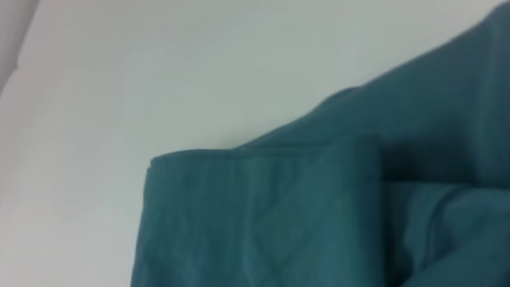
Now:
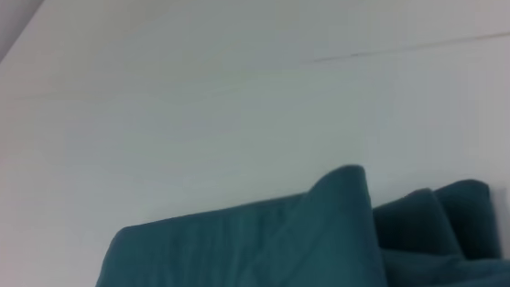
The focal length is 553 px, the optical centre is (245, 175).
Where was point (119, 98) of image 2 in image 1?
[152, 20]
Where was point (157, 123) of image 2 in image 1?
[194, 32]
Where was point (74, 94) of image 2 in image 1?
[108, 31]
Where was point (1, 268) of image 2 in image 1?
[72, 211]
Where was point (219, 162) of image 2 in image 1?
[267, 50]
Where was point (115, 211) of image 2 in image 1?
[170, 129]
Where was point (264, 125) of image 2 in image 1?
out of view
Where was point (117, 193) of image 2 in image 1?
[168, 112]
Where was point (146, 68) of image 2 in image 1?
out of view
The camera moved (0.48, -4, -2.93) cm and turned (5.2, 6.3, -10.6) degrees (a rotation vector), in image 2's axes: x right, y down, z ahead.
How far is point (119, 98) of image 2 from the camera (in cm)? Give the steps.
Same point in image 1: (152, 20)
Lens distortion: small
Without the rotation = (152, 20) rotated by (-5.2, -6.3, 10.6) degrees = (117, 50)
Parallax in y = 50 - 98 = -48 px
Pixels from centre = 50 - 175 = -125 px
Depth = (focal length * move down - pixels from centre * move ahead) / parallax = (553 * (-4) - (-125) * (-2.93)) / (-48) = (-2212 - 366.25) / (-48) = -2578.25 / (-48) = 53.7 cm
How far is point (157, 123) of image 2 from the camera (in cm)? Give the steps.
Same point in image 1: (194, 32)
Lens distortion: small
Without the rotation = (194, 32) rotated by (-5.2, -6.3, 10.6) degrees = (156, 70)
Parallax in y = 70 - 123 = -53 px
Pixels from centre = 70 - 175 = -105 px
Depth = (focal length * move down - pixels from centre * move ahead) / parallax = (553 * (-4) - (-105) * (-2.93)) / (-53) = (-2212 - 307.65) / (-53) = -2519.65 / (-53) = 47.5 cm
